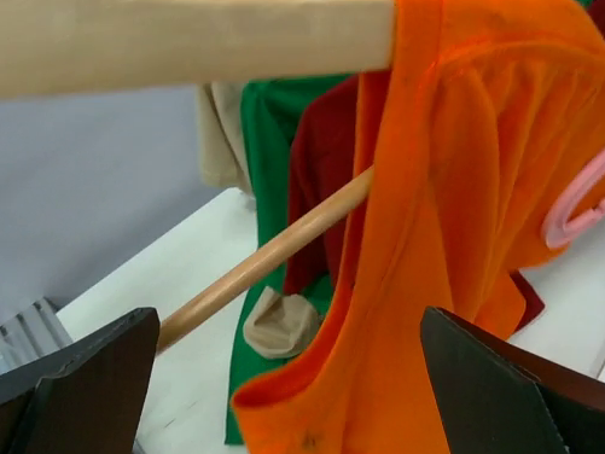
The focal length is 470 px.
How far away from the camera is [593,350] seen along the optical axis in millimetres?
539

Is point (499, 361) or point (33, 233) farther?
point (33, 233)

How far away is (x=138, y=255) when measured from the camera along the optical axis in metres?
0.767

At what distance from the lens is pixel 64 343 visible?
2.194 feet

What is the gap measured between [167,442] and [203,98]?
1.330 feet

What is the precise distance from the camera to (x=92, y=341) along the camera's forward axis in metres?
0.110

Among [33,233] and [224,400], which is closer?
[224,400]

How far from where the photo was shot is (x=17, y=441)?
7.2 centimetres

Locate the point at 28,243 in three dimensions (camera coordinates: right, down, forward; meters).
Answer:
(-0.406, 0.024, 0.687)

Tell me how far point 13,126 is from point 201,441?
458 mm

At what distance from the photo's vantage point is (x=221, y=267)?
71.8cm

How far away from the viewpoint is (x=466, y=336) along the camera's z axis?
112mm

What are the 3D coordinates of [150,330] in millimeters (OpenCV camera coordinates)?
(-46, 31, 139)

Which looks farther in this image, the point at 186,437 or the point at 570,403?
the point at 186,437

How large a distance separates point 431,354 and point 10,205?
2.208 ft

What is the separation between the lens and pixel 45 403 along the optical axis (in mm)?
80

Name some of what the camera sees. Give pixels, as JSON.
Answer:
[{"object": "t-shirt", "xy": [469, 199]}]

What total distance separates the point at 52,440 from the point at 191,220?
730mm
